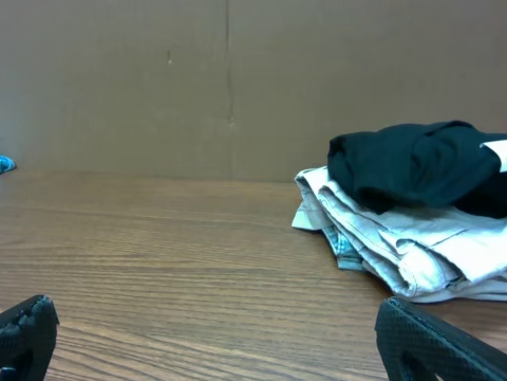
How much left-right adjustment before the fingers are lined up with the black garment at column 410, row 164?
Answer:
196 mm right
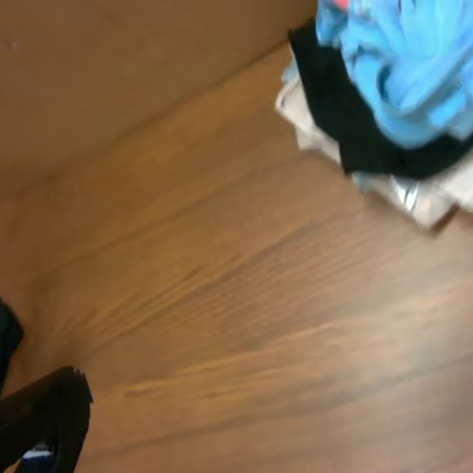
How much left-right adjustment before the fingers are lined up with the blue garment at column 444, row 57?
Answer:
111 mm right
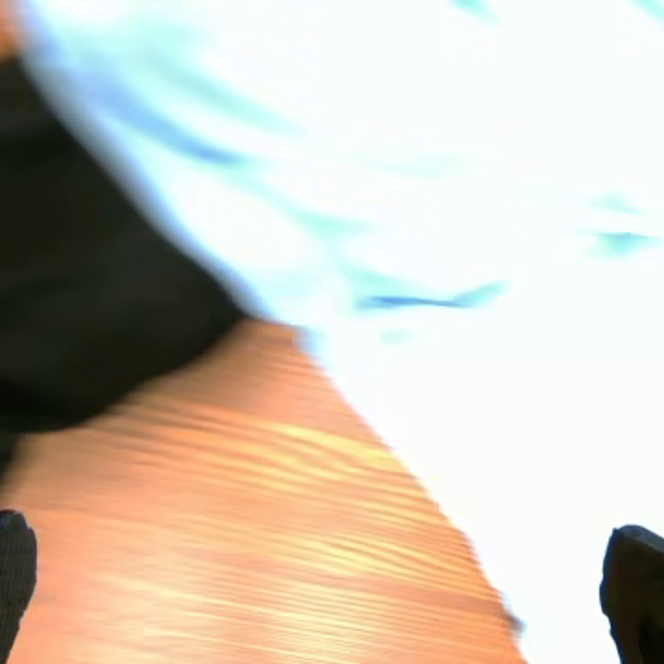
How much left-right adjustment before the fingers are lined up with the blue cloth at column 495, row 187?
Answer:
79 mm right
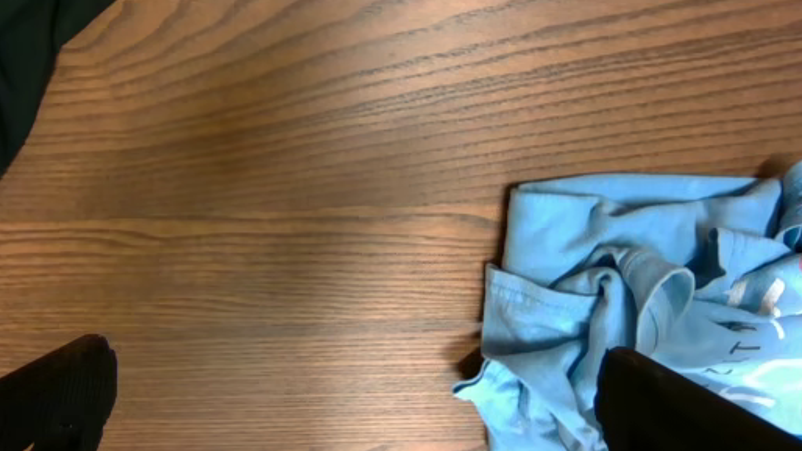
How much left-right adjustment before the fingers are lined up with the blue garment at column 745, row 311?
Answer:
203 mm right
